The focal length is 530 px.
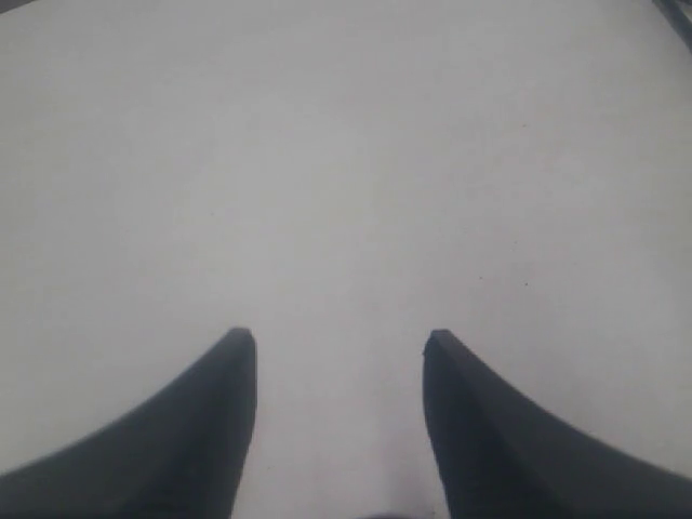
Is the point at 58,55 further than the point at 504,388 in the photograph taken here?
Yes

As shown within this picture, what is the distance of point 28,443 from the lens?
11.88 inches

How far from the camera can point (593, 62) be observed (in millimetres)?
332

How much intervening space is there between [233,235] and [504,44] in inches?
8.71

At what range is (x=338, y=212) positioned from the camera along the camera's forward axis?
1.061ft

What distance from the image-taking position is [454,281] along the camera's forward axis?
0.282 meters

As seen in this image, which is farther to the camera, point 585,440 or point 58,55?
point 58,55

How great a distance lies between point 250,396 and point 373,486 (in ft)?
0.522

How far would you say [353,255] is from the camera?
30.6 centimetres

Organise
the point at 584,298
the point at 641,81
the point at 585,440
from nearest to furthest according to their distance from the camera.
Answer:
the point at 585,440 < the point at 584,298 < the point at 641,81

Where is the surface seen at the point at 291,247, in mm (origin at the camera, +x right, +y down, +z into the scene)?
(-32, 7, 320)

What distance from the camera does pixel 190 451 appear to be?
2.89 inches

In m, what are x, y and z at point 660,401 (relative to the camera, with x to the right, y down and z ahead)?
(0.136, 0.072, 0.232)

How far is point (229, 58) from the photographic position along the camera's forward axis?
435 millimetres

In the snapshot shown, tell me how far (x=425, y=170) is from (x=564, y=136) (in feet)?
0.266

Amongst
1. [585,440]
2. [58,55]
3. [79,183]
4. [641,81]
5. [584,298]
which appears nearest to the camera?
[585,440]

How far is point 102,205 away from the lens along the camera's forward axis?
1.264 ft

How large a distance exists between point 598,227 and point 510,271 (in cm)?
5.0

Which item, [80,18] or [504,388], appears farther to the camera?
[80,18]

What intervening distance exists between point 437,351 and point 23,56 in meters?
0.562

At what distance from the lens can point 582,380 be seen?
24.4 cm

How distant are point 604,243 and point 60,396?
0.313m

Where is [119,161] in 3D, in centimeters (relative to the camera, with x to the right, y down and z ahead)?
(-17.0, -5.6, 40.5)
